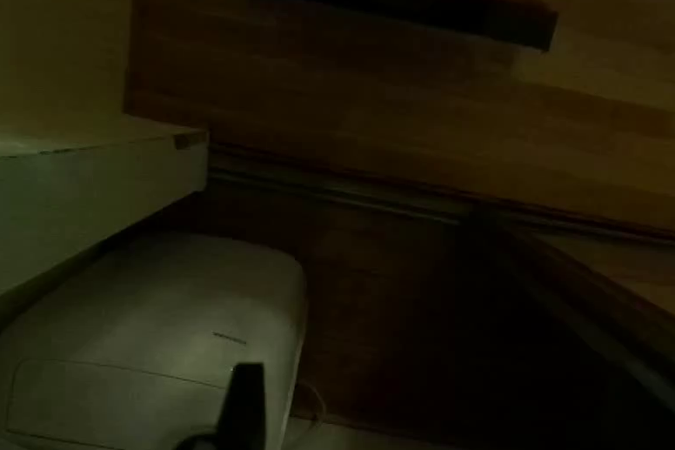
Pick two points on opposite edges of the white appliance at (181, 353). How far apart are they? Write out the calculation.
Real size ≈ 41.8 cm
Endpoints: (6, 329), (296, 369)
Size in pixels = sqrt((296 - 6)^2 + (369 - 329)^2) = 293 px
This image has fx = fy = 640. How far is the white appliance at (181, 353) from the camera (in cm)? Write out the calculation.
Distance from the camera = focal length * real size / size in pixels = 640 * 41.8 / 293 = 91.3 cm
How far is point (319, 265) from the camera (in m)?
1.53
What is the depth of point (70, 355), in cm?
86.1
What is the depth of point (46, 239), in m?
0.52
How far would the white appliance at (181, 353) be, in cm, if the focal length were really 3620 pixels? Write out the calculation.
Distance from the camera = focal length * real size / size in pixels = 3620 * 41.8 / 293 = 516.4 cm
